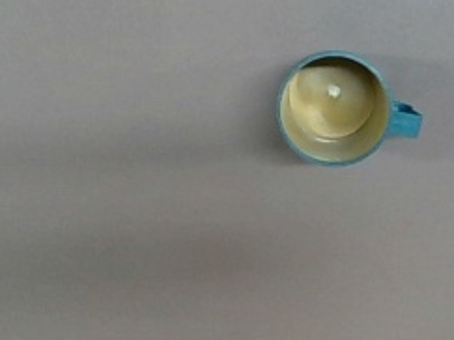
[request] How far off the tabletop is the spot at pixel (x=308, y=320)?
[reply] 0.0 cm
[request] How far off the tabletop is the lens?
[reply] 60.9 cm
